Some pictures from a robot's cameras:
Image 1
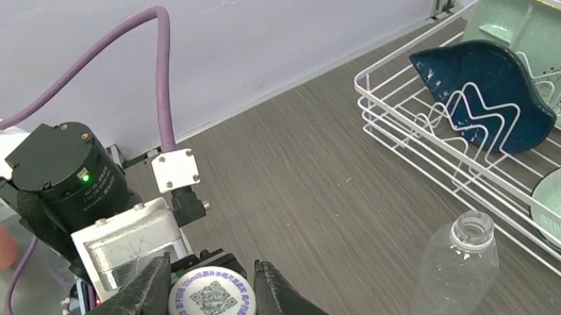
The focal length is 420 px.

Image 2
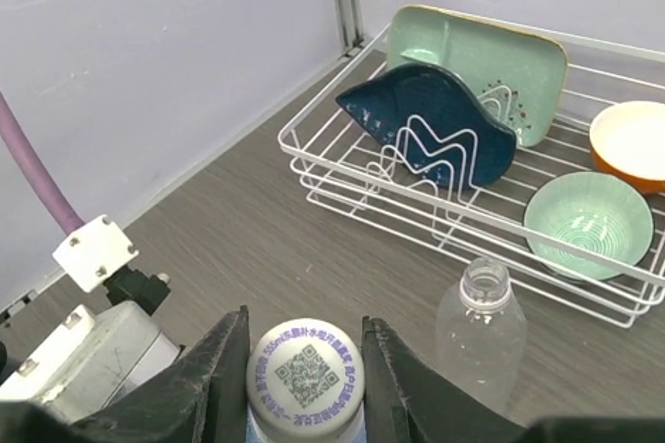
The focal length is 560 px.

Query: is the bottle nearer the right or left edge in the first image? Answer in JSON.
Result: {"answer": "right"}
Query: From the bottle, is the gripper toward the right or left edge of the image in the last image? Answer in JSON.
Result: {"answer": "left"}
